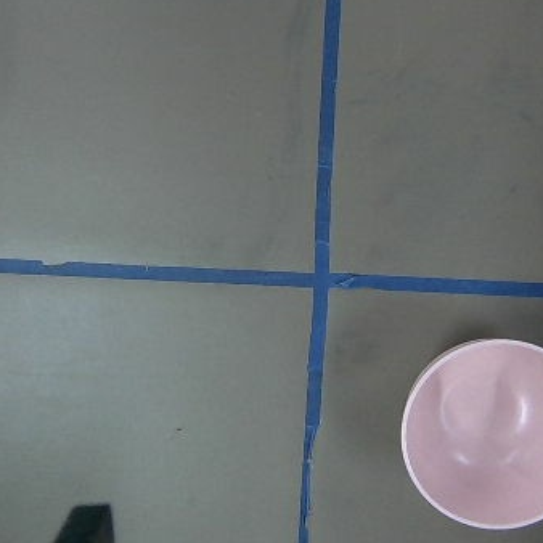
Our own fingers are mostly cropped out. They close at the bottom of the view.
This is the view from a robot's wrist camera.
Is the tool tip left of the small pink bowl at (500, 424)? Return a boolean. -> true
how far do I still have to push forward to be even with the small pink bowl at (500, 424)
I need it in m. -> 0.342 meters
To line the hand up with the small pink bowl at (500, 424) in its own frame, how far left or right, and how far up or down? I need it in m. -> right by 0.134 meters and down by 0.098 meters
